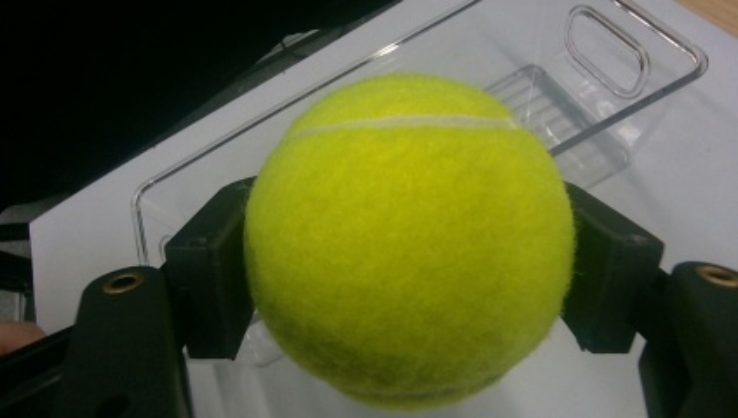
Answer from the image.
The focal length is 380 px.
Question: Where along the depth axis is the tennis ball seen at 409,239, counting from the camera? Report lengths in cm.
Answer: 5.9 cm

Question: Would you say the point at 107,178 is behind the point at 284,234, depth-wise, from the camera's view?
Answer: yes

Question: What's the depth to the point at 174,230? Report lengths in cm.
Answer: 21.7 cm

